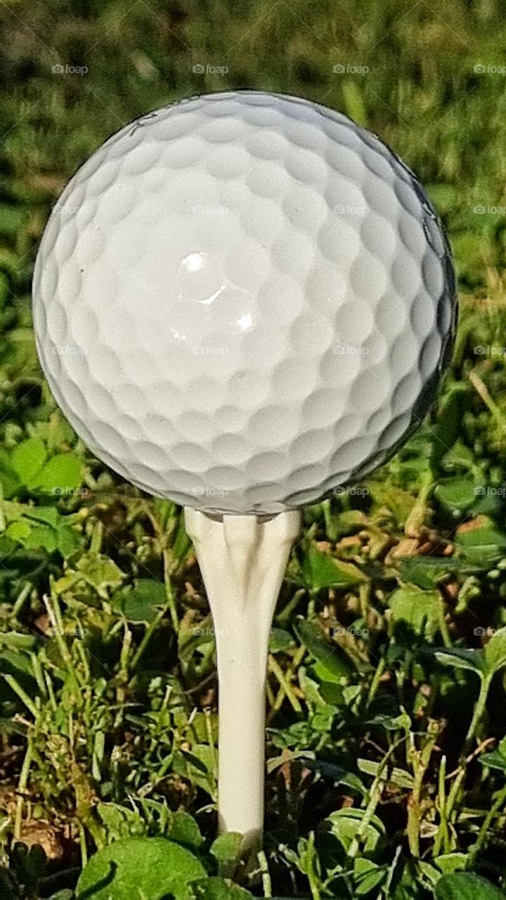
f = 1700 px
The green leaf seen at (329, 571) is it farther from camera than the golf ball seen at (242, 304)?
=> Yes.
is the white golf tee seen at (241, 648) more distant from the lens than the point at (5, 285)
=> No.
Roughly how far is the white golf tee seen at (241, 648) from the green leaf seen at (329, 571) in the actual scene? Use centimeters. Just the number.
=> 4.3
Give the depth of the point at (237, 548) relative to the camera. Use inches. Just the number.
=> 6.7
